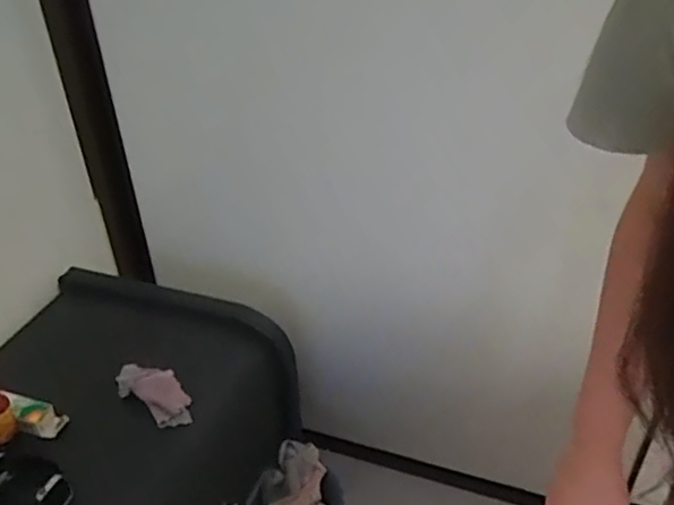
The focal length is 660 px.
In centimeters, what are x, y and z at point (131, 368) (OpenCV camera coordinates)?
(-29.0, 16.4, 92.0)

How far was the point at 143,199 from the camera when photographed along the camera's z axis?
143.3 cm

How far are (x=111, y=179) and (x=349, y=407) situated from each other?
66.4cm

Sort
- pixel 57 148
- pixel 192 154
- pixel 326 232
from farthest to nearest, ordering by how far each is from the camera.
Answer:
pixel 326 232, pixel 192 154, pixel 57 148

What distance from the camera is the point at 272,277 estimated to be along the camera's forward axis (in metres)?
1.788

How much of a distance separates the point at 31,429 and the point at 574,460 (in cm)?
67.8

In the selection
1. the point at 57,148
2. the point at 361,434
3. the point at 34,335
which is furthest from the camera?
the point at 361,434

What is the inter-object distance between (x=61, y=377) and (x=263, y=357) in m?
0.306

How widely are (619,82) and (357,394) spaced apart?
106.3cm

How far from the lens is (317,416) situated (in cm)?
132.4

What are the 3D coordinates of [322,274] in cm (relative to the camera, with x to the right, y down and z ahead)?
(-4.3, 6.4, 188.9)

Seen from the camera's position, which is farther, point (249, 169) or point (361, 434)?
point (249, 169)

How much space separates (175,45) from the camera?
1.144 meters

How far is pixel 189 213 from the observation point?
1.549m

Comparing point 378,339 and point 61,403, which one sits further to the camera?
point 378,339

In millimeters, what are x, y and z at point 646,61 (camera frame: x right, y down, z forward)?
(133, -82, 286)

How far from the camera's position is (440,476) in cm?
127.0

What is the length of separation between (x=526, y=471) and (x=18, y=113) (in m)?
1.064

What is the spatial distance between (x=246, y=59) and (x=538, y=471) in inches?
37.93

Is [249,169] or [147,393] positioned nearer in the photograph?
[147,393]

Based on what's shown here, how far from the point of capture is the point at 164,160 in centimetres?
138.5

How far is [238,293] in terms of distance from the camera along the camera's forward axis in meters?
1.785

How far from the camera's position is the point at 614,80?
0.317 m
